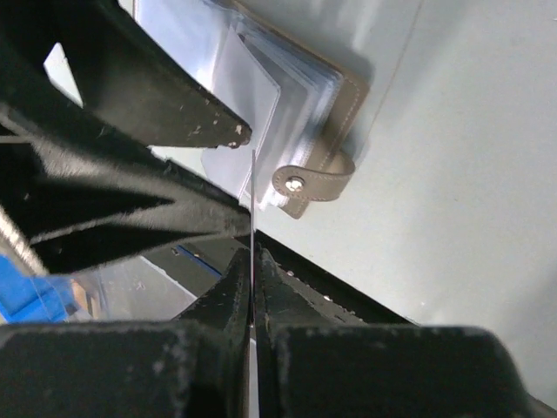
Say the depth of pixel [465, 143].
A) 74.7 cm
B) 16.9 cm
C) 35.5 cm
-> B
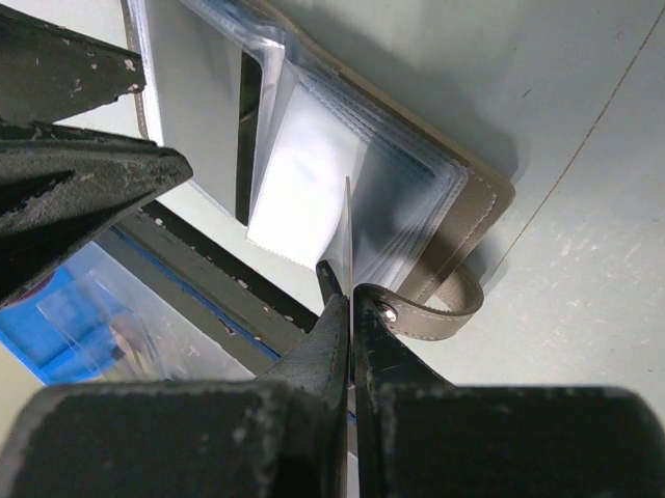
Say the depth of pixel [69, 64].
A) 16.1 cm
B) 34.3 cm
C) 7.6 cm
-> A
